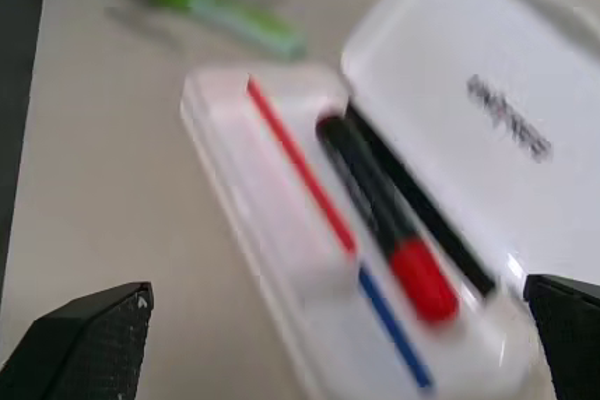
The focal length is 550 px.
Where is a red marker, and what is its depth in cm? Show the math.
Pixel: (406, 252)
Opposite edges: (369, 228), (403, 209)
Size in pixels = √((403 − 369)² + (228 − 209)²) = 39 px
Real size ≈ 1.8 cm
Depth = focal length × real size ÷ size in pixels = 550 × 1.8 ÷ 39 = 25.4 cm
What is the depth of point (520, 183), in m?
0.254
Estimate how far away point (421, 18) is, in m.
0.299
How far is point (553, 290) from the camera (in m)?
0.095
